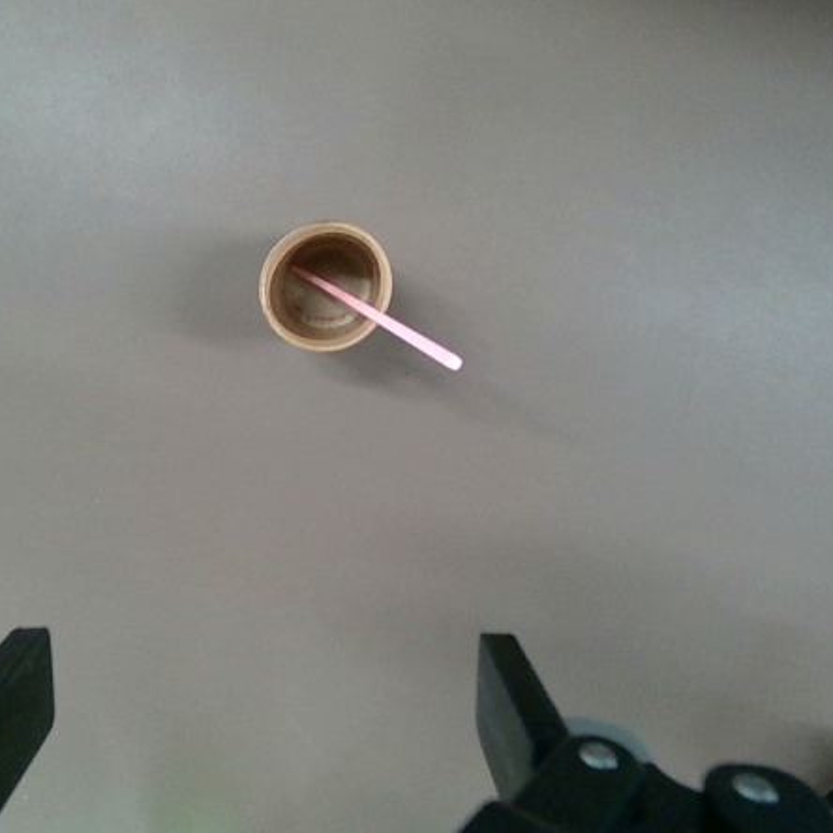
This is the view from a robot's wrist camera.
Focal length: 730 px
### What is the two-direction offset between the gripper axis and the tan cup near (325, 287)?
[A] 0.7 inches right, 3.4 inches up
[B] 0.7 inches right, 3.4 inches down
[A]

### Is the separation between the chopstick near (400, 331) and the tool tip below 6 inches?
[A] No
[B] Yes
[A]

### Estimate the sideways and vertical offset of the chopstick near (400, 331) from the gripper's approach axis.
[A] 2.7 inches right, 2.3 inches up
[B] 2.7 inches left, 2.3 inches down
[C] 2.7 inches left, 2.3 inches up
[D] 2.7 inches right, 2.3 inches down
[A]

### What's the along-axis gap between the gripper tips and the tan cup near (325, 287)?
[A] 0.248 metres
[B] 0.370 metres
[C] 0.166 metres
[B]

